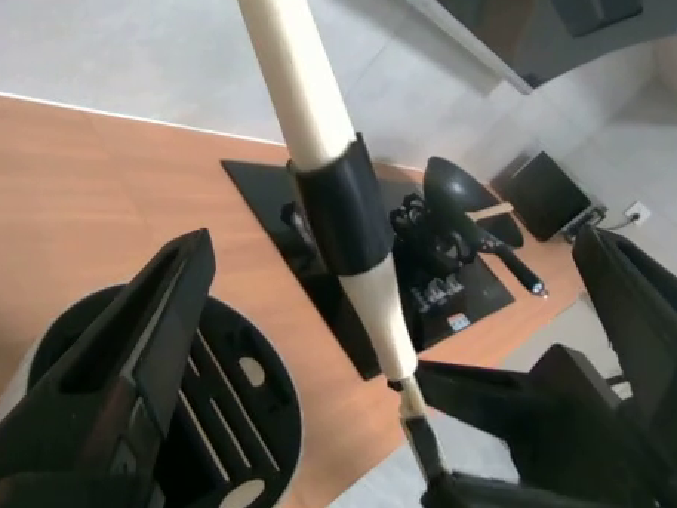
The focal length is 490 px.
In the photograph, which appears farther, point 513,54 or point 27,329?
point 513,54

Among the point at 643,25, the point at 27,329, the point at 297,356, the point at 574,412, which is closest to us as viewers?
the point at 574,412

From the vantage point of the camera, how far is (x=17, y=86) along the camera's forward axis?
23.17 inches

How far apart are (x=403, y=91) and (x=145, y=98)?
0.539m

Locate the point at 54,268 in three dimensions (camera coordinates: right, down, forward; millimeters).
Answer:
(-270, 14, 464)

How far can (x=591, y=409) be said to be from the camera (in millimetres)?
177

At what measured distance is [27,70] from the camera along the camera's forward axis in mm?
582

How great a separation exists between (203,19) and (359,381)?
53.3 cm

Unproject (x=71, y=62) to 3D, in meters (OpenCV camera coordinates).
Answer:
(-0.329, -0.236, 0.606)

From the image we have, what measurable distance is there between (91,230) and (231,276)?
6.62 inches

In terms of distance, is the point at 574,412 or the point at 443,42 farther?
the point at 443,42

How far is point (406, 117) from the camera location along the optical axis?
3.589 ft

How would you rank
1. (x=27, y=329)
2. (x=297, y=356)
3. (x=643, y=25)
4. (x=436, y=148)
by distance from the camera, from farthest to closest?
(x=436, y=148)
(x=643, y=25)
(x=297, y=356)
(x=27, y=329)

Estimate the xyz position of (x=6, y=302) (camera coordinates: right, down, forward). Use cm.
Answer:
(-28.0, 4.1, 41.2)

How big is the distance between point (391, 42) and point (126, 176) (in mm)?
547

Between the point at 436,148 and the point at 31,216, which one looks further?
the point at 436,148

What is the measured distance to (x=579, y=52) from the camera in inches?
36.83

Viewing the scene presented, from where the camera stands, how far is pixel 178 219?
2.050 feet

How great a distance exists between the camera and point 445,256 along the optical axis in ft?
3.151

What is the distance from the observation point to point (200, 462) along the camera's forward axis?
21.0 centimetres

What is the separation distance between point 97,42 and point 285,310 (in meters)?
0.406

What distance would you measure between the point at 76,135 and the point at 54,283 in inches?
9.31

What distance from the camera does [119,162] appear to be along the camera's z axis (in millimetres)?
623
